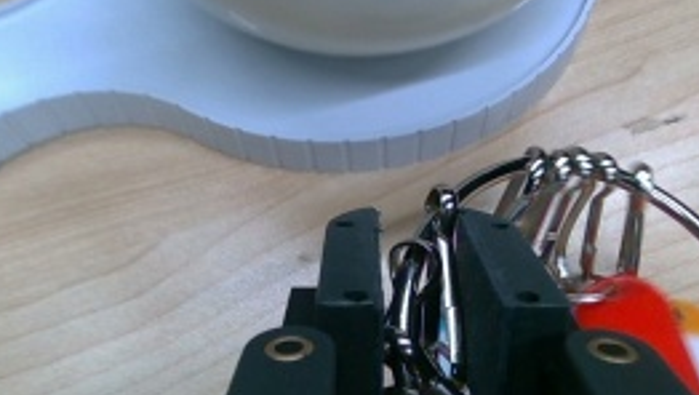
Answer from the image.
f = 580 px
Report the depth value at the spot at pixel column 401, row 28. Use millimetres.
Seen from the camera, the spot at pixel column 401, row 28 lies at a depth of 130 mm.

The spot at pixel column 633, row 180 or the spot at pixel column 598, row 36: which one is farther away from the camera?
When the spot at pixel column 633, row 180 and the spot at pixel column 598, row 36 are compared by camera distance, the farther is the spot at pixel column 598, row 36.

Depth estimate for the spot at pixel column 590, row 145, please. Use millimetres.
Measured from the camera, the spot at pixel column 590, row 145 is 170 mm away.

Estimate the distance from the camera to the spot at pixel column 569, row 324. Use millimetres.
Along the camera's viewing axis, the spot at pixel column 569, row 324 is 74 mm out.

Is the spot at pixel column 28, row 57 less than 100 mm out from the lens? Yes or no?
no

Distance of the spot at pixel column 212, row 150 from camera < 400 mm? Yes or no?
yes

